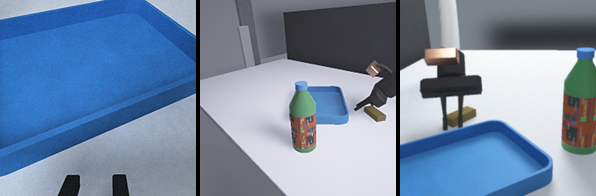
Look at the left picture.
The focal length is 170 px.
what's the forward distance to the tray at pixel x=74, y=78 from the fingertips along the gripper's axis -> 8.3 cm.
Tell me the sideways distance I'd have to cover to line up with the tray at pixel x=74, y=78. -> Left: 3.3 cm.
